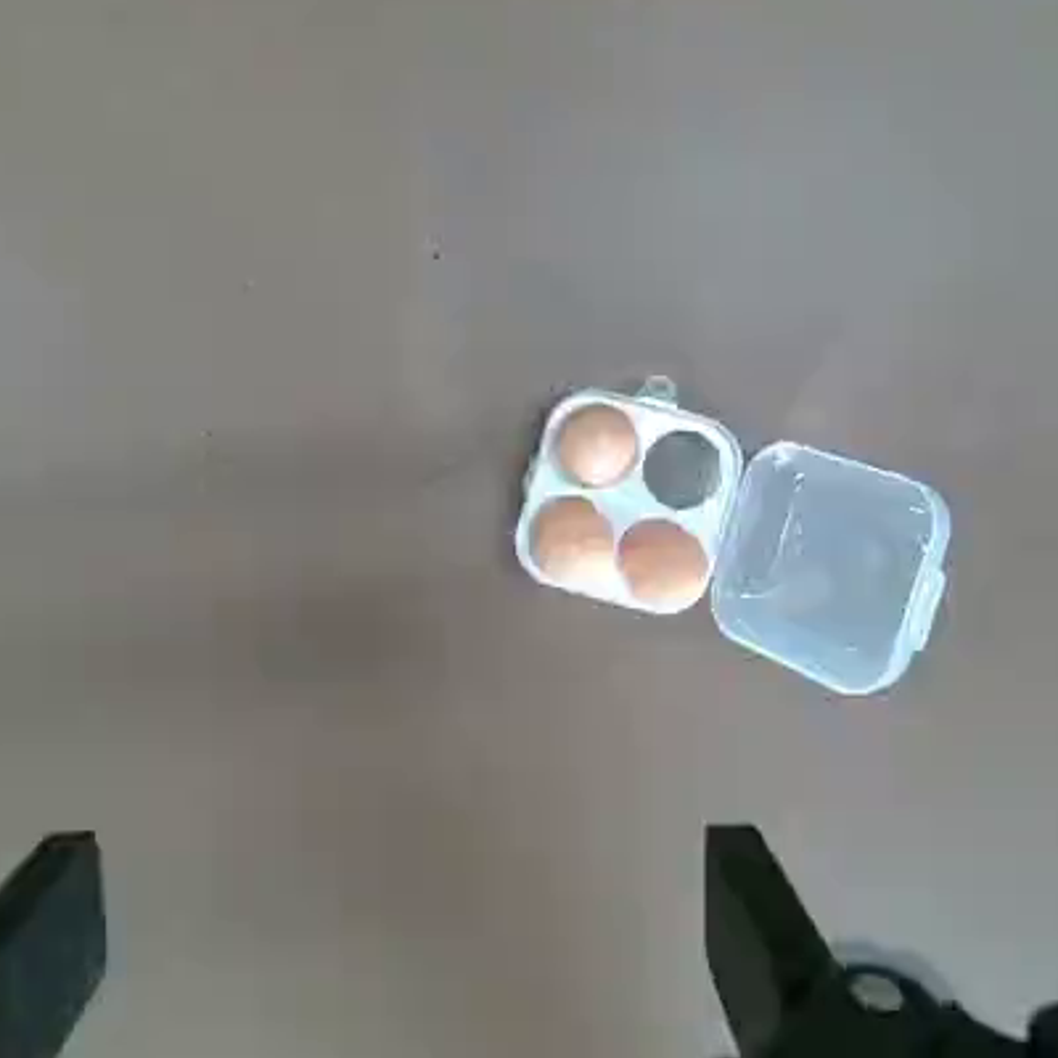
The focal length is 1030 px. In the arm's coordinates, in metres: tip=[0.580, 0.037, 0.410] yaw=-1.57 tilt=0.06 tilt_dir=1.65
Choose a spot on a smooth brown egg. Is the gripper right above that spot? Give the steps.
Smooth brown egg: at (567, 530)
Spot straight below the gripper: (504, 485)
Error right in the picture ~ 0.033 m
Error up in the picture ~ -0.017 m
Picture right, in the arm's axes = (cos(yaw), sin(yaw)) = (cos(-1.57), sin(-1.57)) = (0.001, -1.000)
Picture up, in the arm's axes = (-sin(yaw), cos(yaw)) = (1.000, 0.001)
Move = error right * picture right + error up * picture up = 0.033 * (0.001, -1.000) + (-0.017) * (1.000, 0.001) = (-0.017, -0.033) m
Goal = tip + move = (0.580, 0.037) + (-0.017, -0.033) = (0.563, 0.004) m
Length of the move = sqrt((-0.017)**2 + (-0.033)**2) = 0.037 m
Lined up (within 0.02 m)? 0.037 >= 0.02, so no
